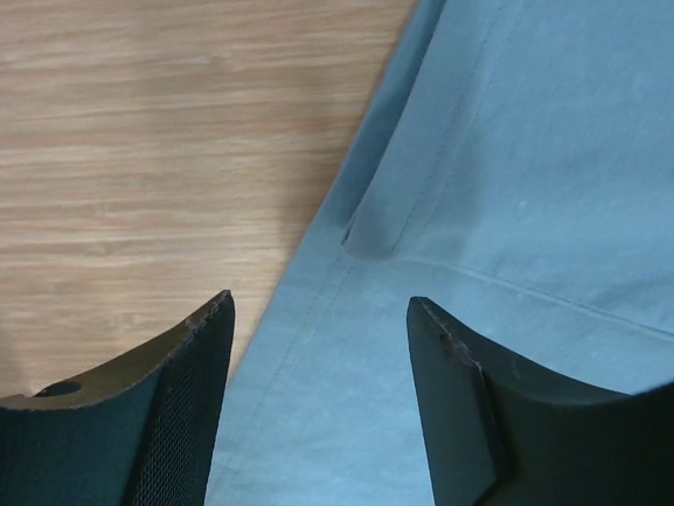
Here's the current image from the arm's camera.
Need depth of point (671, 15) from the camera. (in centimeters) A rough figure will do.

14 centimeters

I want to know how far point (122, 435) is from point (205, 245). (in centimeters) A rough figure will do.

12 centimeters

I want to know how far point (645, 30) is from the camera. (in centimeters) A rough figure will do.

14 centimeters

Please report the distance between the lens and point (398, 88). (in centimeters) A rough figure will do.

16 centimeters

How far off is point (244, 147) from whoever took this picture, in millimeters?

167 millimeters

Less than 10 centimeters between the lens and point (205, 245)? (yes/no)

no

